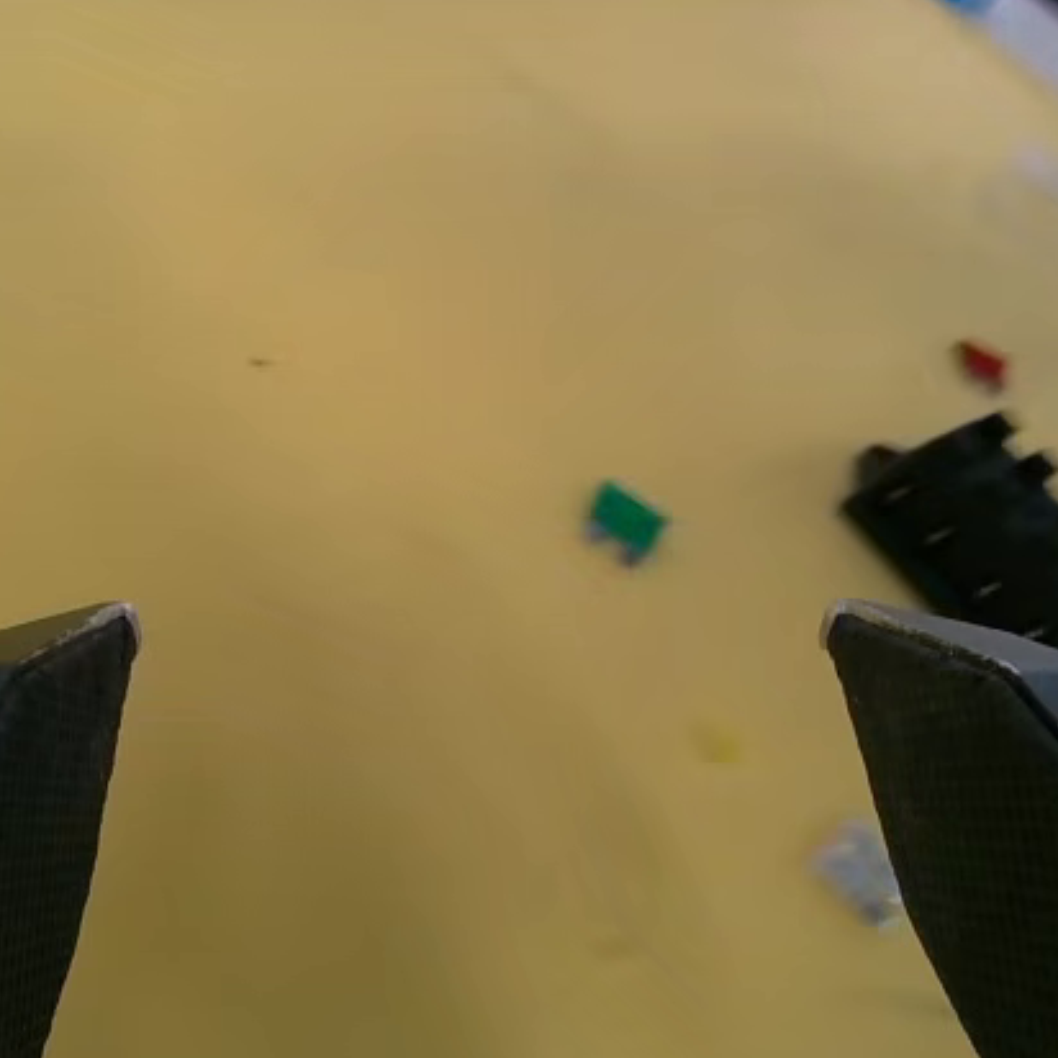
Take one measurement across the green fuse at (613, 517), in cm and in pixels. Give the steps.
Physical size: about 1.7 cm
Endpoints: (592, 504), (653, 543)
Size in pixels = sqrt((653 - 592)^2 + (543 - 504)^2) = 72 px
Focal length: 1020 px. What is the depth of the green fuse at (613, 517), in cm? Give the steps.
Distance from the camera = focal length * physical size / size in pixels = 1020 * 1.7 / 72 = 24.1 cm
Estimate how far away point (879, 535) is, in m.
0.268
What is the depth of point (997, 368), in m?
0.345
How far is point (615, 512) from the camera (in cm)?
24.3
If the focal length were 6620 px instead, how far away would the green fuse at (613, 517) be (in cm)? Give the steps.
Distance from the camera = focal length * physical size / size in pixels = 6620 * 1.7 / 72 = 156.3 cm
